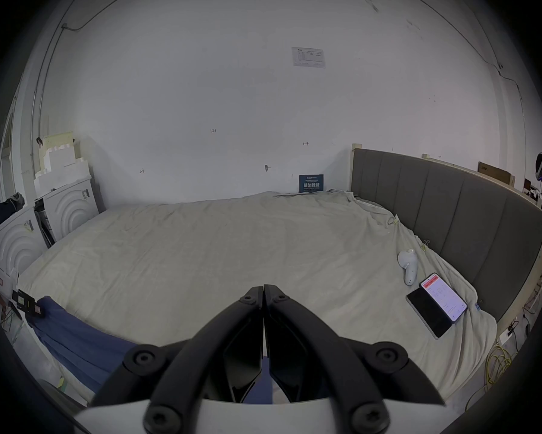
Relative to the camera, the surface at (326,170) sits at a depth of 114.4 cm.
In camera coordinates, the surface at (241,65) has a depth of 82.0 cm.
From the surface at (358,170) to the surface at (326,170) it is 25.1 cm.
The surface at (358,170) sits 95.2 cm from the camera.
